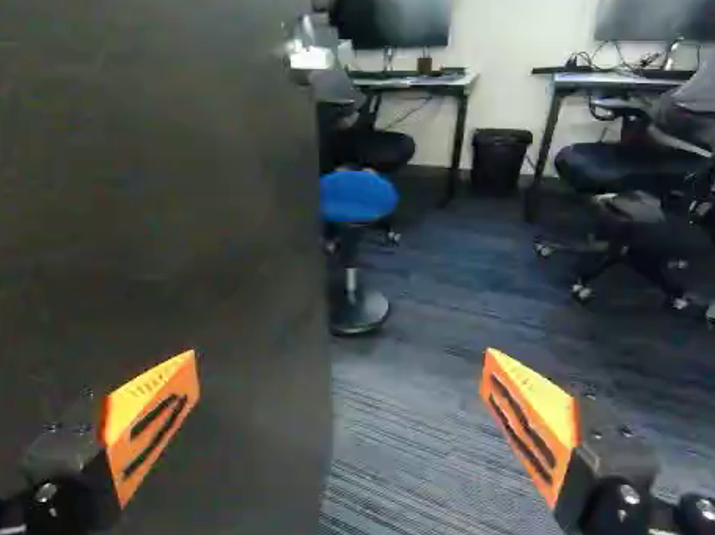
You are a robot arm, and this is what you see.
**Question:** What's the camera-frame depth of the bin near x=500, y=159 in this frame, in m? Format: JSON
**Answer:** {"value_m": 2.604}

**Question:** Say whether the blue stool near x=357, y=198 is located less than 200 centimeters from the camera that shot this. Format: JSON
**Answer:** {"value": true}

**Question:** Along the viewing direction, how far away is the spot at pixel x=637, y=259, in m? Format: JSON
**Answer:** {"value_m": 1.816}

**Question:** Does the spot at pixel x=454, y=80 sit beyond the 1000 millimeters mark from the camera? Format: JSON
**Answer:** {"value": true}

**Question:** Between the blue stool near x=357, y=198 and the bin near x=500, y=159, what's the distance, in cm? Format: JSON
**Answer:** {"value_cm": 175.0}

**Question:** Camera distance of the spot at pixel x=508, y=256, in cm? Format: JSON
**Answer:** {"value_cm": 197.4}

